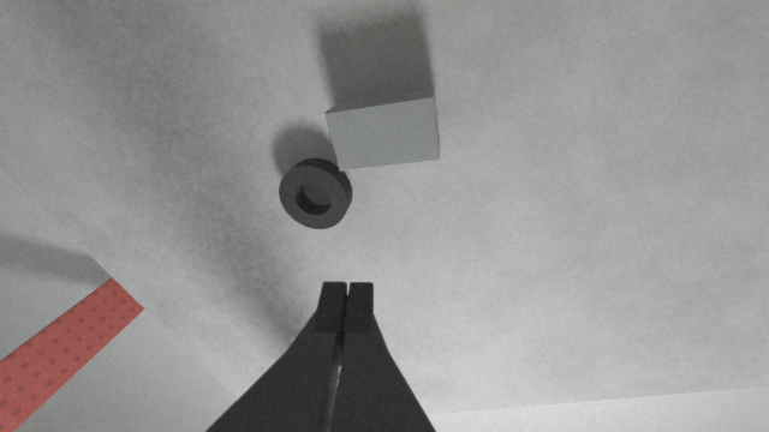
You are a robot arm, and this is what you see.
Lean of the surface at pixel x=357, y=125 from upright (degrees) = 90 deg
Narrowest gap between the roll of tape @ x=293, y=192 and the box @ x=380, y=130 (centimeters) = 1.5 centimetres
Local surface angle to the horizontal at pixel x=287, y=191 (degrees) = 0 deg
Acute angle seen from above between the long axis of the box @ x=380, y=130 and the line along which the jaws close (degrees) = 12 deg
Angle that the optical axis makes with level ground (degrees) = 58 deg
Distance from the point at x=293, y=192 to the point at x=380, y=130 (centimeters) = 10.1 centimetres
